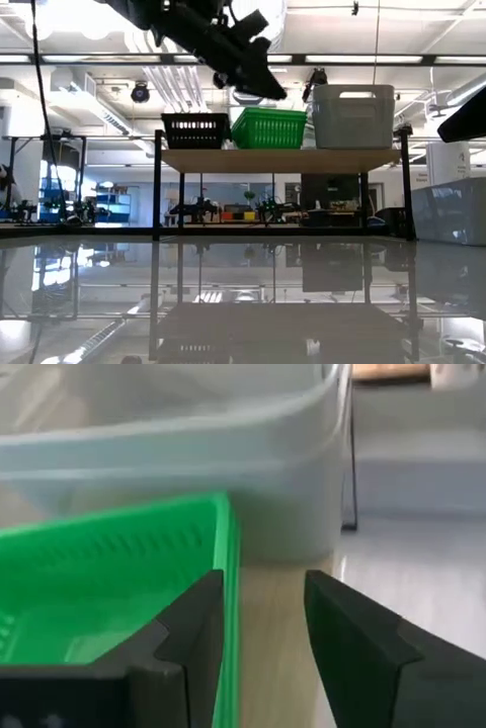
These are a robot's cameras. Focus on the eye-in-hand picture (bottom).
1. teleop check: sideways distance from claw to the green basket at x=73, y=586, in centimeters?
left by 10.0 cm
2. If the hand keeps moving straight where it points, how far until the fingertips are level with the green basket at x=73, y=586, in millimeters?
approximately 95 mm
